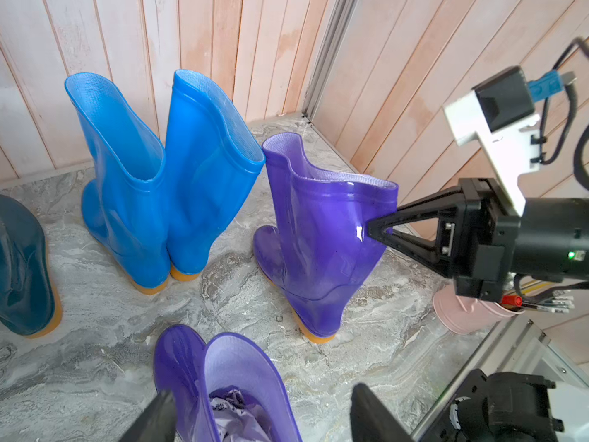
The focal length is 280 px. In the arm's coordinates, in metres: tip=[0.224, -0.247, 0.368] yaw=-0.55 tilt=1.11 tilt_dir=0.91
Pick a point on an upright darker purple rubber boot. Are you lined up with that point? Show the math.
Upright darker purple rubber boot: pixel (321, 242)
Spot straight below the gripper: (221, 432)
Gap right in the image ≈ 0.088 m
Gap up in the image ≈ 0.156 m
Image right, in the arm's axes = (cos(yaw), sin(yaw)) = (cos(-0.55), sin(-0.55)) = (0.853, -0.523)
Image up, in the arm's axes = (-sin(yaw), cos(yaw)) = (0.523, 0.853)
Move = gap right × image right + gap up × image up = 0.088 × (0.853, -0.523) + 0.156 × (0.523, 0.853) = (0.157, 0.087) m
Goal = tip + move = (0.224, -0.247) + (0.157, 0.087) = (0.381, -0.160) m
Distance to move = √(0.157² + 0.087²) = 0.179 m
Lined up (within 0.02 m)? 0.179 ≥ 0.02, so no
